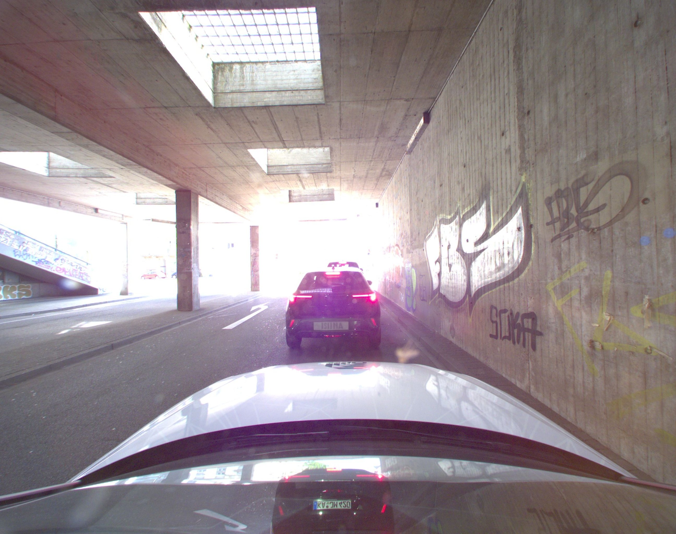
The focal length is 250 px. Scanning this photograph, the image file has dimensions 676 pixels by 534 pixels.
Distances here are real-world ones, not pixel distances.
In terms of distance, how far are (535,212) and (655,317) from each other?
134 cm

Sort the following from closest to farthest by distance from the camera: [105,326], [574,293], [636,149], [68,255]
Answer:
[636,149] → [574,293] → [105,326] → [68,255]

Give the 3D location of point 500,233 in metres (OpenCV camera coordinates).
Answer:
(2.03, -0.41, 3.25)

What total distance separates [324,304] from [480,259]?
2569mm

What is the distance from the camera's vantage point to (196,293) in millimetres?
8744

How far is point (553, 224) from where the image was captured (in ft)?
8.00

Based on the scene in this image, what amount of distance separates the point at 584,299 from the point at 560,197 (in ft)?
3.08

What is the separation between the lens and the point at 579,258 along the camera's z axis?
2.18 m

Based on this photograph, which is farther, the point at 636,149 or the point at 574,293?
the point at 574,293

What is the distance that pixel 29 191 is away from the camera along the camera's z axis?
10.5m

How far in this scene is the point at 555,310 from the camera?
8.01 feet

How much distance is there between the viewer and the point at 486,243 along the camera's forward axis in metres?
3.56

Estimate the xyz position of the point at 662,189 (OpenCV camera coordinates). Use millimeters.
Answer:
(2050, -480, 1622)

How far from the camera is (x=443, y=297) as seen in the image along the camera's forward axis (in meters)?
5.16

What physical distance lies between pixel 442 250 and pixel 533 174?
2482mm

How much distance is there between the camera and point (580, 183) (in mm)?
2157

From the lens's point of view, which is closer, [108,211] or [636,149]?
[636,149]

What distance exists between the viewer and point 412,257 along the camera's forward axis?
7166 millimetres

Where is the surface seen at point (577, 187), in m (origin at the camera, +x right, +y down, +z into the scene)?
(2.03, -0.66, 2.19)

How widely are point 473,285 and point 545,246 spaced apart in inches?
59.0

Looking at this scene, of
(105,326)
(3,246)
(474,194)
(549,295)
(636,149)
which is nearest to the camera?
(636,149)

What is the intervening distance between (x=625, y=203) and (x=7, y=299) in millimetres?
21914

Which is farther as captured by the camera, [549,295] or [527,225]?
[527,225]
